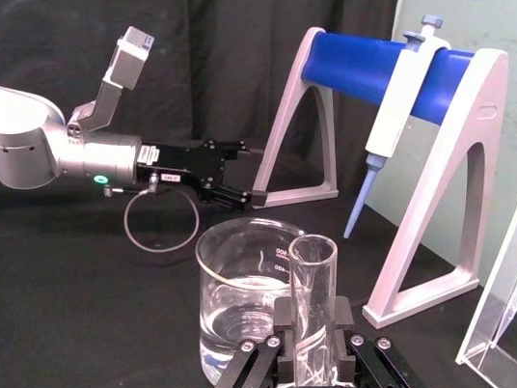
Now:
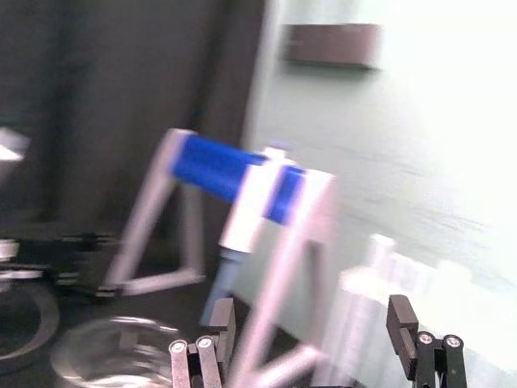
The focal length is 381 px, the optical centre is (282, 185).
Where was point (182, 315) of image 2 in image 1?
[321, 228]
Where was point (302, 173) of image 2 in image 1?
[464, 55]
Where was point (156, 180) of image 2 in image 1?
[291, 86]
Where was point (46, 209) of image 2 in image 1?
[196, 129]
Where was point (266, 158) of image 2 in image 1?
[419, 40]
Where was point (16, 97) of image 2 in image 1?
[161, 19]
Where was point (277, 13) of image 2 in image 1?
out of view
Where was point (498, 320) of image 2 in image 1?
out of view
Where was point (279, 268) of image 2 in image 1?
[432, 175]
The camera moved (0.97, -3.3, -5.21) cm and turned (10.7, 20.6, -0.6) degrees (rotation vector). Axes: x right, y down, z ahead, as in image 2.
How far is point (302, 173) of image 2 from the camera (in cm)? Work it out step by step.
In image 1: (464, 55)
Lens distortion: small
Without the rotation = (464, 55) rotated by (-10.7, -20.6, 0.6) degrees = (311, 140)
Parallax in y = 140 - 173 = -33 px
Pixels from centre = 140 - 185 = -45 px
Depth = (focal length * move down - pixels from centre * move ahead) / parallax = (381 * (-3.3) - (-45) * (-5.21)) / (-33) = (-1257.3 - 234.45) / (-33) = -1491.75 / (-33) = 45.2 cm
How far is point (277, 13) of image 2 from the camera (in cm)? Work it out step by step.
In image 1: out of view, so can't triangulate
Depth ≈ 101.8 cm
